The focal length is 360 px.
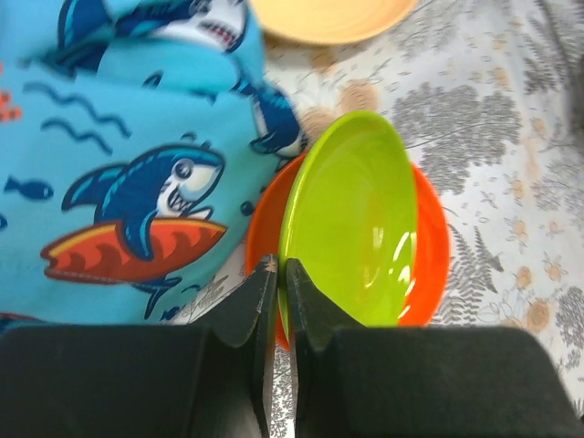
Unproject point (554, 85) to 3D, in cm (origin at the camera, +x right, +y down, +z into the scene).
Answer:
(24.5, -12.4, 32.1)

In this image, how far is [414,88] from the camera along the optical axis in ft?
0.890

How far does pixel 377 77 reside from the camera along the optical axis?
0.855ft

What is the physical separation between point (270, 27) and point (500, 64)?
0.214 m

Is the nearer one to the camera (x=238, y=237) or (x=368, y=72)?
(x=238, y=237)

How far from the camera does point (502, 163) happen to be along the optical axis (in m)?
0.301

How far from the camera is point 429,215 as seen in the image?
25.6 centimetres

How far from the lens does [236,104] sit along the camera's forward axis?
17.4 centimetres

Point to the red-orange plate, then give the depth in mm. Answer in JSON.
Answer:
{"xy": [430, 240], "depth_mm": 258}

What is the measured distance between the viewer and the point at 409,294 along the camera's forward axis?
25.5 cm

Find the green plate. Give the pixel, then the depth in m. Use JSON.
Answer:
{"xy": [355, 228], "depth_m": 0.214}

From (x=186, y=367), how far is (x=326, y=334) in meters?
0.041

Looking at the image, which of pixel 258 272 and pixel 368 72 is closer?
pixel 258 272

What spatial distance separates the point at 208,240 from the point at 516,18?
32.7 centimetres

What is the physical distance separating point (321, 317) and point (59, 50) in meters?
0.153

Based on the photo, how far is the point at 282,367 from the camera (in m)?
0.238

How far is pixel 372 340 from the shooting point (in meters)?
0.034

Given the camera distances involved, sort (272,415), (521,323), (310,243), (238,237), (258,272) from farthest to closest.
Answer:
(521,323), (272,415), (238,237), (310,243), (258,272)

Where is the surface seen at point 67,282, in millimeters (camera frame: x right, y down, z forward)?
(-86, 24, 141)
